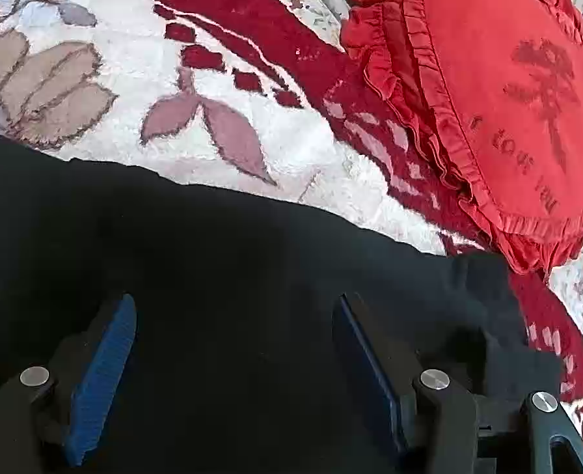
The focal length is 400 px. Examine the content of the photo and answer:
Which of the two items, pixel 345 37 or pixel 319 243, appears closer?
pixel 319 243

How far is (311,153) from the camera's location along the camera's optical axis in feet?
0.76

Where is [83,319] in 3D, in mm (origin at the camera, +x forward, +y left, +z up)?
(115, 66, -28)

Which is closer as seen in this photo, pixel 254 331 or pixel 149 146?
pixel 254 331

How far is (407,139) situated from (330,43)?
13.5 cm

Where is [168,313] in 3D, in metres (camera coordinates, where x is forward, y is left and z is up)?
(0.130, 0.041, -0.027)

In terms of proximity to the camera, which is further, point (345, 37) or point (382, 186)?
point (345, 37)

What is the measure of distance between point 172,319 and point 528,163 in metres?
0.34

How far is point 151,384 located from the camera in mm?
119

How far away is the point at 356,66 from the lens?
32.9 cm

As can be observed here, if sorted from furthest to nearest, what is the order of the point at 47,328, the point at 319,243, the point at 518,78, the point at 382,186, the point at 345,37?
1. the point at 345,37
2. the point at 518,78
3. the point at 382,186
4. the point at 319,243
5. the point at 47,328

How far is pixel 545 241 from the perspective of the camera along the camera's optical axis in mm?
371

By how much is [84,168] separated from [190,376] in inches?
3.28

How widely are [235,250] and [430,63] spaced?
263mm

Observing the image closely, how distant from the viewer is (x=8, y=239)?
10.8 cm

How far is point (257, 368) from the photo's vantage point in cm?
13.7

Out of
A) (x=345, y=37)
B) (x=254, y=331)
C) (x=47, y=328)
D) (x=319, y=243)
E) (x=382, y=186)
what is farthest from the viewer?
(x=345, y=37)

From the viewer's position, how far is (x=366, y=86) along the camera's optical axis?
0.31 metres

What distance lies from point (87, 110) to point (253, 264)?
114 mm

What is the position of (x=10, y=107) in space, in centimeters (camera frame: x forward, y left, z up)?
(15.1, 13.4, 6.1)

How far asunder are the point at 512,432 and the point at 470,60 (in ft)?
1.06

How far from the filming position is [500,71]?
0.31 meters

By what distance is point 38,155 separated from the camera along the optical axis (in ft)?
0.40
